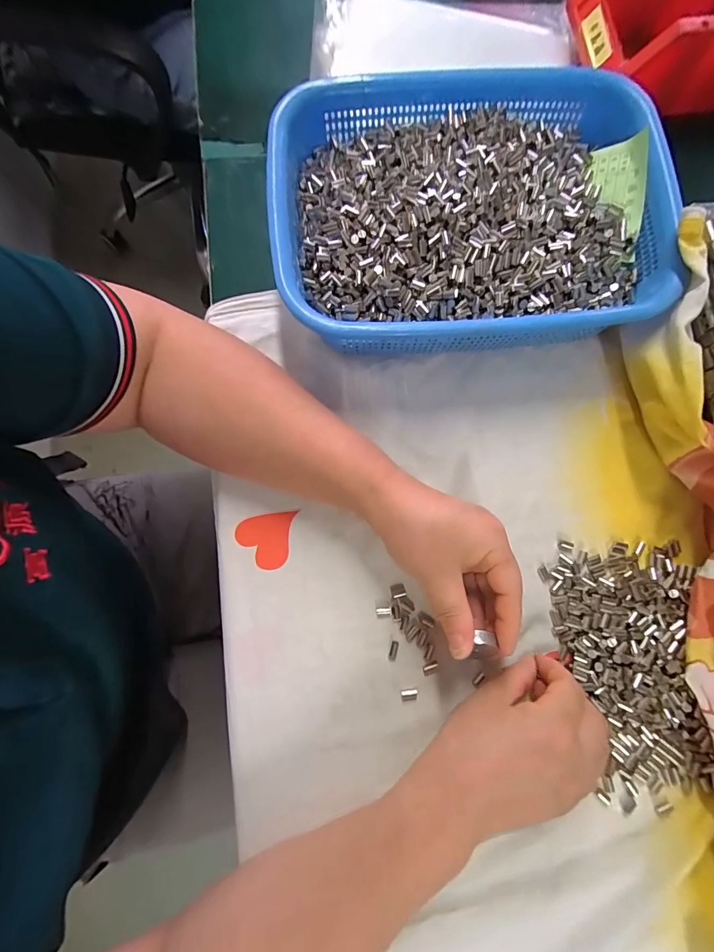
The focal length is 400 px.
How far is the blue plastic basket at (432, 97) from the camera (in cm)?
31.5
